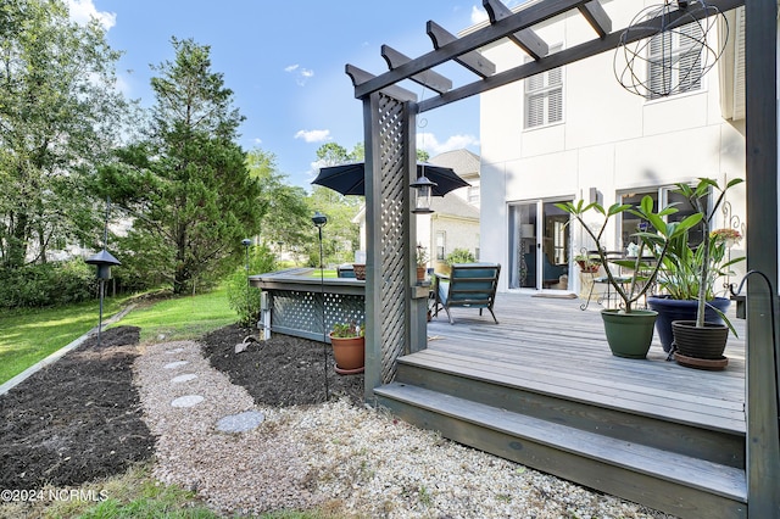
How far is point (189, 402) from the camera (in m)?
3.504
